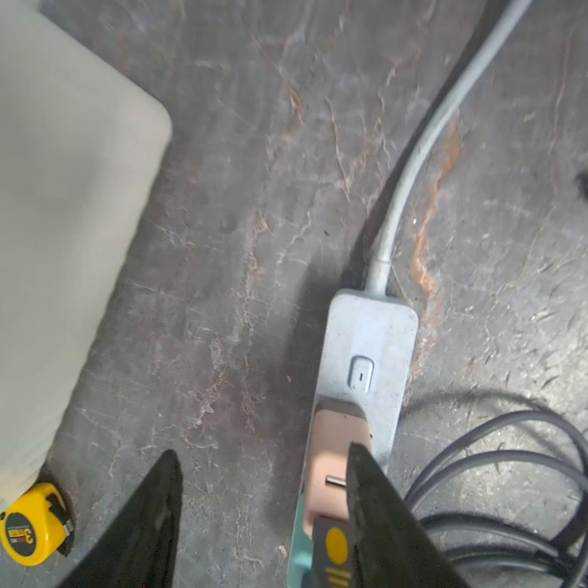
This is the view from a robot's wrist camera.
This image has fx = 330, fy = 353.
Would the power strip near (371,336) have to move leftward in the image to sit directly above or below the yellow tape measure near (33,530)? yes
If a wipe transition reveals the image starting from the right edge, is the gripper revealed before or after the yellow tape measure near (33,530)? before
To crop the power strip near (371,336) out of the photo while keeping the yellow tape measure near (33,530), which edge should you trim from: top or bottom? top
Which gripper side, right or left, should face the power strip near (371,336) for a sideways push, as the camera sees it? right
